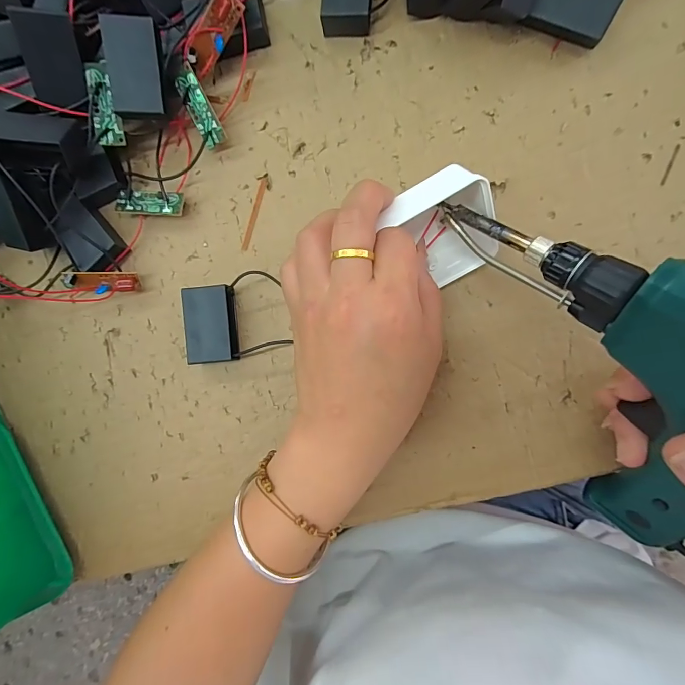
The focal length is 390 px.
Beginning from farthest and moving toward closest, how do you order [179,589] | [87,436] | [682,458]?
[87,436]
[179,589]
[682,458]

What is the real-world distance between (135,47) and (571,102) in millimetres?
250

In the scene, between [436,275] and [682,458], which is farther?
[436,275]

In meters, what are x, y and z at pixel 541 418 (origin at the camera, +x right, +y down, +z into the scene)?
(0.119, 0.045, 0.236)

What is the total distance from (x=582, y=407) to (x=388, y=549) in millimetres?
176

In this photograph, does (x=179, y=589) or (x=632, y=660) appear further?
(x=179, y=589)

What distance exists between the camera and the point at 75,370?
0.260m

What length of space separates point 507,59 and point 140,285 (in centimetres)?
26.5

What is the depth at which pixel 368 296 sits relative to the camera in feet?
0.545

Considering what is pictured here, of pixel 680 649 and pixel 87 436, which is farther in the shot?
pixel 87 436

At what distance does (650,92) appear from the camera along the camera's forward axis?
0.227 metres

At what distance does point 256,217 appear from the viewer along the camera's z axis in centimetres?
24.9

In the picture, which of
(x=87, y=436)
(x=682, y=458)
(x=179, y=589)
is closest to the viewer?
(x=682, y=458)

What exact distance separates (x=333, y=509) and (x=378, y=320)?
0.097m

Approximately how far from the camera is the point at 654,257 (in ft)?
0.751

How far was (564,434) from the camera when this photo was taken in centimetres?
23.6

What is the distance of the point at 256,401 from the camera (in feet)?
0.820

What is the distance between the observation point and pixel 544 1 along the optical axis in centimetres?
21.3

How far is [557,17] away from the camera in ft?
0.704

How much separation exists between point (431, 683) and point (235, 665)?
0.102m

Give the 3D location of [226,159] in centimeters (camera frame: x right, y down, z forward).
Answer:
(-7.6, -12.0, 25.0)

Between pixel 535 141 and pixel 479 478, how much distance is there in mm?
204

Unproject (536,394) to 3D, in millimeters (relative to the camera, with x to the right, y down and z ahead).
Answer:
(116, 31, 236)
